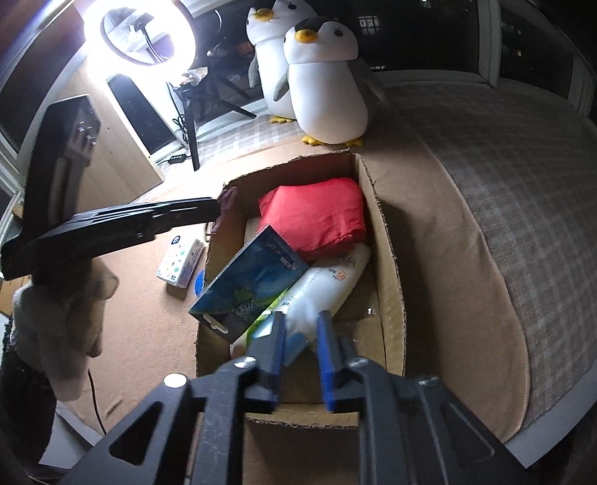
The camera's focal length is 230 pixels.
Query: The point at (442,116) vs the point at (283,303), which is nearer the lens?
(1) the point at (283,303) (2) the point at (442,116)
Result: 1
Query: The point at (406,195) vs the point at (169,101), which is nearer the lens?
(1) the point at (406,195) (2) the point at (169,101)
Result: 1
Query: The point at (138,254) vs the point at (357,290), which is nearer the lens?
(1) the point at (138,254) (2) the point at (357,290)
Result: 2
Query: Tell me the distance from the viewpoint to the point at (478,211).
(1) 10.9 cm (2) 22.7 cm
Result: 2
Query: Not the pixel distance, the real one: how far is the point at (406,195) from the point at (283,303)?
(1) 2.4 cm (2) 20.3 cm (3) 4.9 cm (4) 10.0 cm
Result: 2
